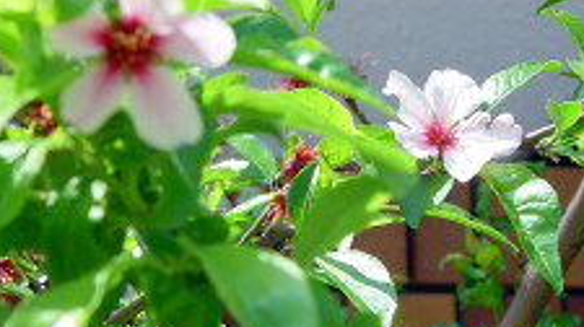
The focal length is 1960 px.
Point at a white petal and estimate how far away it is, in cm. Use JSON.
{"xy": [164, 107], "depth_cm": 44.3}
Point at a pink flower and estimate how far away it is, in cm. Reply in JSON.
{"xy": [141, 55], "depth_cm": 44.6}
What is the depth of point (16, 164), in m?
0.45
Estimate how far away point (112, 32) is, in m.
0.44
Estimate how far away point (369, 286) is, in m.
0.62
